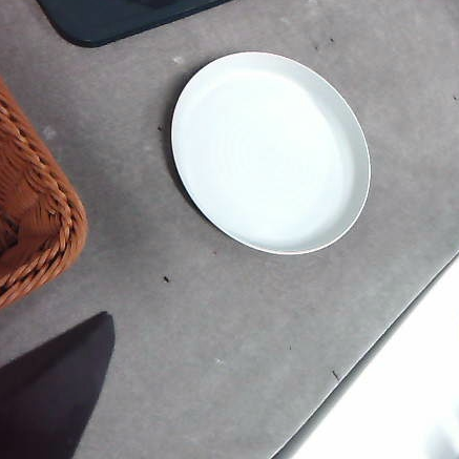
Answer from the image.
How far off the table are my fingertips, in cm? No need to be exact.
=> 25 centimeters
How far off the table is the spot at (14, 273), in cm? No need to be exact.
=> 6 centimeters
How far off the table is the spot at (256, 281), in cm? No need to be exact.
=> 0 centimeters
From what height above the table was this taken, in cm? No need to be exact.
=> 36 centimeters
